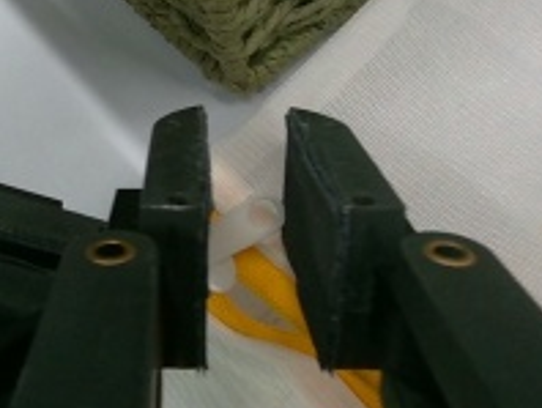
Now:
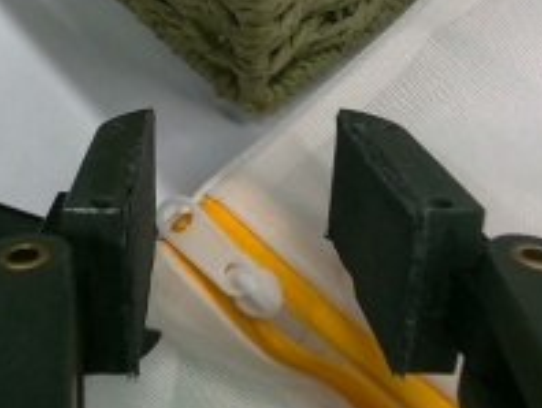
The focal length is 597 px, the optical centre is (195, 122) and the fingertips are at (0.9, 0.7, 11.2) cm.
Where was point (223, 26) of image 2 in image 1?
[196, 14]
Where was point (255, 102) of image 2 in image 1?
[238, 83]
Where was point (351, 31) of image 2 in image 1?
[329, 9]
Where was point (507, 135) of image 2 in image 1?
[481, 101]
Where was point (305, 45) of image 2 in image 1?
[281, 26]
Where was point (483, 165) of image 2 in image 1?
[456, 131]
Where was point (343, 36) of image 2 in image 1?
[321, 15]
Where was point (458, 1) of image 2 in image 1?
out of view
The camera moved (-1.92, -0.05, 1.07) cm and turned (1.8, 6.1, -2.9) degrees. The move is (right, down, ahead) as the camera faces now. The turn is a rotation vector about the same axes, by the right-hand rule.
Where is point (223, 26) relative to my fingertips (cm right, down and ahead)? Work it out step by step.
Match in image 1: (196, 14)
Lens distortion: small
Without the rotation = (196, 14) rotated by (-1.8, -6.1, 2.9) degrees = (137, 31)
Shift in x = 137 - 223 = -86 px
Pixels from centre = 137 - 195 = -58 px
Depth = (focal length × move right - pixels from centre × move ahead) / shift = (597 × (-1.92) - (-58) × 1.07) / (-86) = (-1146.24 - (-62.06)) / (-86) = -1084.18 / (-86) = 12.6 cm
Right of the camera = (x - centre x) × depth / focal length = (223 - 195) × 12.6 / 597 = 0.6 cm
Down from the camera = (y - centre y) × depth / focal length = (26 - 122) × 12.6 / 597 = -2.0 cm
Offset = (right, down, depth) - fingertips = (0.6, -2.0, 12.6) - (0.9, 0.7, 11.2) = (-0.3, -2.7, 1.4) cm
Between the fingers? no
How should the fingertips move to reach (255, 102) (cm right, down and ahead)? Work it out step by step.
Match in image 1: (238, 83)
Lens distortion: small
Without the rotation = (238, 83) rotated by (-1.8, -6.1, 2.9) degrees = (176, 102)
Shift in x = 176 - 255 = -79 px
Pixels from centre = 176 - 195 = -19 px
Depth = (focal length × move right - pixels from centre × move ahead) / shift = (597 × (-1.92) - (-19) × 1.07) / (-79) = (-1146.24 - (-20.33)) / (-79) = -1125.91 / (-79) = 14.3 cm
Right of the camera = (x - centre x) × depth / focal length = (255 - 195) × 14.3 / 597 = 1.4 cm
Down from the camera = (y - centre y) × depth / focal length = (102 - 122) × 14.3 / 597 = -0.5 cm
Offset = (right, down, depth) - fingertips = (1.4, -0.5, 14.3) - (0.9, 0.7, 11.2) = (0.5, -1.2, 3.1) cm
Between the fingers? no
